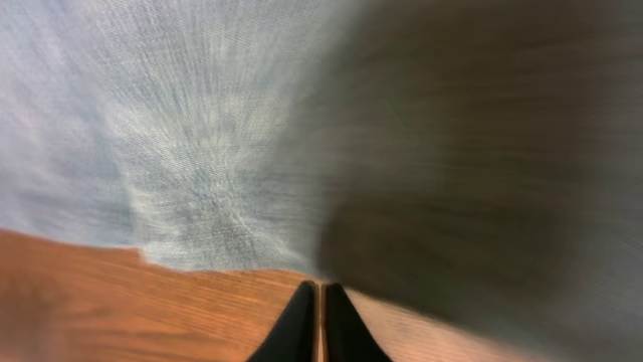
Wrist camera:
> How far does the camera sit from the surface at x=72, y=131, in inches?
6.2 in.
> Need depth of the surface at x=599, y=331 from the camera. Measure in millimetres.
100 mm.
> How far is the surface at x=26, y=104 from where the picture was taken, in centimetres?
16.3 cm.
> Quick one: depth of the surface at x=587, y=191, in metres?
0.086 m.
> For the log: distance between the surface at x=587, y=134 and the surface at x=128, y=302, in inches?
9.5 in.
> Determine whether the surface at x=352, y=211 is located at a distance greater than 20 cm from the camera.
No.
